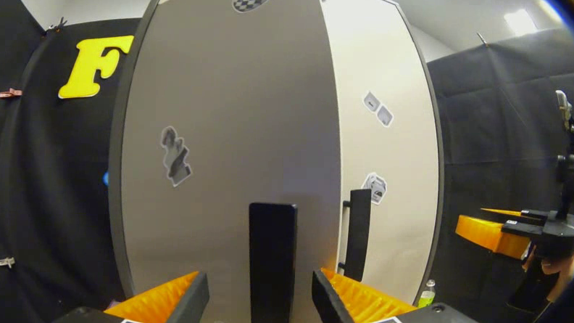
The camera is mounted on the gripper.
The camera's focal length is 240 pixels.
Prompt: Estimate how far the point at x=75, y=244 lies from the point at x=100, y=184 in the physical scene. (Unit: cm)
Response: about 29.2 centimetres

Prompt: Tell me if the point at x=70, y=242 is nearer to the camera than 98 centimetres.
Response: yes

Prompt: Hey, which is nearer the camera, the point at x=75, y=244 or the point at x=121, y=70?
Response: the point at x=75, y=244

